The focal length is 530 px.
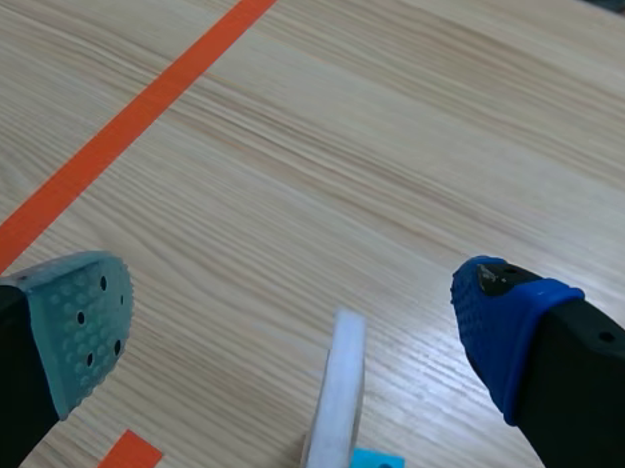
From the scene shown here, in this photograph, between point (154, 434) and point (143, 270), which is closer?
point (154, 434)

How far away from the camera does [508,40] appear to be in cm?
34.7

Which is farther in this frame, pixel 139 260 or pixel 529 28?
pixel 529 28

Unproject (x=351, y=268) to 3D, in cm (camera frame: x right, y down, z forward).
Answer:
(2.0, 1.7, 25.7)

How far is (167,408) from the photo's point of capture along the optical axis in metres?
0.221

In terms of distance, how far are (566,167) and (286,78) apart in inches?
6.82

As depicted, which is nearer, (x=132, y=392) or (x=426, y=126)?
(x=132, y=392)

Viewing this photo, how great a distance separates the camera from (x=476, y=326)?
0.377 ft

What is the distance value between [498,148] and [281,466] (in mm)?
208

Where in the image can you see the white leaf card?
(329, 450)

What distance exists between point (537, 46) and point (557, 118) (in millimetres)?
64

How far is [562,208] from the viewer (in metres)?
0.278

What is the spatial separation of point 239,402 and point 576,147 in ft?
0.776

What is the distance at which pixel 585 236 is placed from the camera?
269 millimetres

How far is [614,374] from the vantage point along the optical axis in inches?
2.97

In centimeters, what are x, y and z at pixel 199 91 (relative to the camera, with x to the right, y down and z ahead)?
(-6.6, -8.4, 31.6)

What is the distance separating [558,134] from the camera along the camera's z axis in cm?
30.6

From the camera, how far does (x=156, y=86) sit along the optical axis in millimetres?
317
